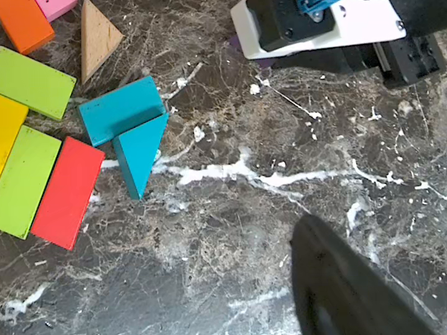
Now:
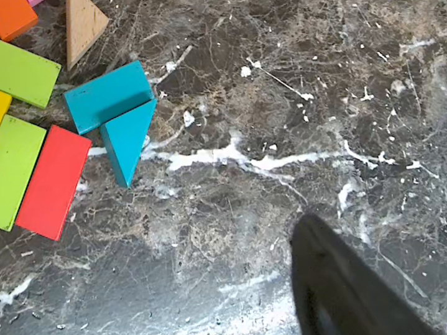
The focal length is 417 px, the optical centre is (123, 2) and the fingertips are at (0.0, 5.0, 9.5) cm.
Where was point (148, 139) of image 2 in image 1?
[160, 153]
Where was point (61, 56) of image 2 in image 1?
[76, 70]
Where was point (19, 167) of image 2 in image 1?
[35, 177]
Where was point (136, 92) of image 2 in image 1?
[148, 107]
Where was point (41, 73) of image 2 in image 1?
[57, 85]
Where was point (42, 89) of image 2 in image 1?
[58, 102]
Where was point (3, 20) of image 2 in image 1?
[21, 34]
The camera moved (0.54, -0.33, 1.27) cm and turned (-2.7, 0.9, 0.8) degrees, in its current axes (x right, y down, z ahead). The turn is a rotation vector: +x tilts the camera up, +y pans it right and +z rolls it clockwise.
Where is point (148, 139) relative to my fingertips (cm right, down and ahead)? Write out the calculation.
Match in image 1: (160, 153)
Lens distortion: small
With the camera's turn undone = (160, 153) rotated by (2.7, -0.9, -0.8) degrees = (155, 130)
Disparity in y = 130 − 139 = -9 px, too small to triangulate
Depth ≈ 30.6 cm
Right of the camera ≈ 1.8 cm
Down from the camera ≈ 9.4 cm
Offset = (right, down, depth) − fingertips = (1.8, 9.4, 30.6) − (0.0, 5.0, 9.5) = (1.8, 4.4, 21.1) cm
If I closed now, would that point be between the fingertips? no
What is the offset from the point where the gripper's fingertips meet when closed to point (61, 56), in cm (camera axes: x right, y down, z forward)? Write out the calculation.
Match in image 1: (76, 70)
Lens distortion: small
With the camera's turn undone = (76, 70) rotated by (2.7, -0.9, -0.8) degrees = (70, 51)
Disparity in x = 70 − 61 = 9 px, too small to triangulate
Depth ≈ 31.1 cm
Right of the camera ≈ -4.7 cm
Down from the camera ≈ 3.8 cm
Offset = (right, down, depth) − fingertips = (-4.7, 3.8, 31.1) − (0.0, 5.0, 9.5) = (-4.7, -1.2, 21.6) cm
If I closed now, would that point be between the fingertips? no
